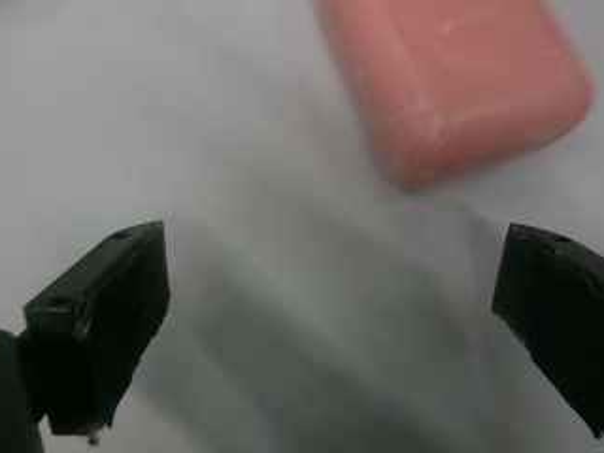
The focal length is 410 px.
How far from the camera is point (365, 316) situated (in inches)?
4.54

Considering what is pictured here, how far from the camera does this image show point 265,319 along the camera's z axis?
114 millimetres

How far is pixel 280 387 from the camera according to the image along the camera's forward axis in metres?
0.110

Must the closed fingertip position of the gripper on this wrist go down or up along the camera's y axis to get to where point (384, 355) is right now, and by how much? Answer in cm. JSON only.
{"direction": "down", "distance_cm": 2.9}

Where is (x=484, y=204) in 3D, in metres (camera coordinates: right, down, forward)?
(0.054, -0.006, 0.124)

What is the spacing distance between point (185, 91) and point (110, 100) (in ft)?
0.080

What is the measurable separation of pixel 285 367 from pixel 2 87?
4.99 inches

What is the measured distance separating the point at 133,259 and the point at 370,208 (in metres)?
0.071

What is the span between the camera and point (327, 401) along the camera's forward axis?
0.110 m

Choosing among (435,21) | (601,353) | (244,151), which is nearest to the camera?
(601,353)

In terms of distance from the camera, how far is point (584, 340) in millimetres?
69

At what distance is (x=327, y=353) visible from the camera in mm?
113

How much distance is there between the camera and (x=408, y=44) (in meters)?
0.104

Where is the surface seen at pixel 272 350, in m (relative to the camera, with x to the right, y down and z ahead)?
(-0.008, 0.034, 0.112)

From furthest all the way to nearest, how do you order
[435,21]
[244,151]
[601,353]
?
[244,151], [435,21], [601,353]

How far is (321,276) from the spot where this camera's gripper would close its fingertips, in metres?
0.009

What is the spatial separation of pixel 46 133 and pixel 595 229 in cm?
17.1

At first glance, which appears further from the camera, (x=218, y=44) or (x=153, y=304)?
(x=218, y=44)

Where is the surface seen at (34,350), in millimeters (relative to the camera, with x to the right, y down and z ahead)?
(-40, 19, 60)

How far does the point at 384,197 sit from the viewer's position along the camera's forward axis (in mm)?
124

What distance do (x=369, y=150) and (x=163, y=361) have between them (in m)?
0.086

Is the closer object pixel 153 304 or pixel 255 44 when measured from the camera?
pixel 153 304

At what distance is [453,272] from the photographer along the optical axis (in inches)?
4.68

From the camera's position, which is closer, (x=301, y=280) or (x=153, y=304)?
(x=153, y=304)

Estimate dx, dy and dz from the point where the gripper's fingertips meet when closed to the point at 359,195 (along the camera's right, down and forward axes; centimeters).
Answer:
(1.2, -1.6, 1.1)

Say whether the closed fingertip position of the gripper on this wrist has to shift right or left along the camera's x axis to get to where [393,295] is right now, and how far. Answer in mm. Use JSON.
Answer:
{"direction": "right", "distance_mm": 20}

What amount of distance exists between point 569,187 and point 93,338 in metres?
0.133
